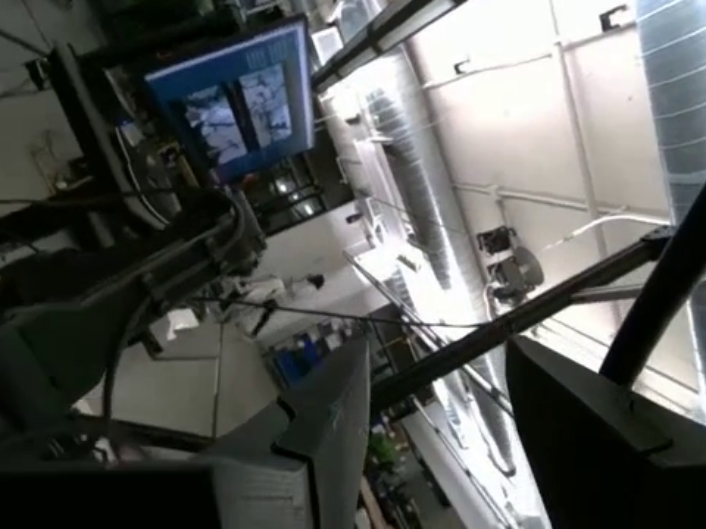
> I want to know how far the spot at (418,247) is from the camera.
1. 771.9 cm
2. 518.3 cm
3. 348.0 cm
2
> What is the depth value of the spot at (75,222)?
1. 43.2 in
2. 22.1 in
1
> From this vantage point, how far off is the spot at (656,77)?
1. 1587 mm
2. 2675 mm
1
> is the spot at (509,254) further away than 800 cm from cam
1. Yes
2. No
2
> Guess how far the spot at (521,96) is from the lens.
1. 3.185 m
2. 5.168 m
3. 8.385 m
1
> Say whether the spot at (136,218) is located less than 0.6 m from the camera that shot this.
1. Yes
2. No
2
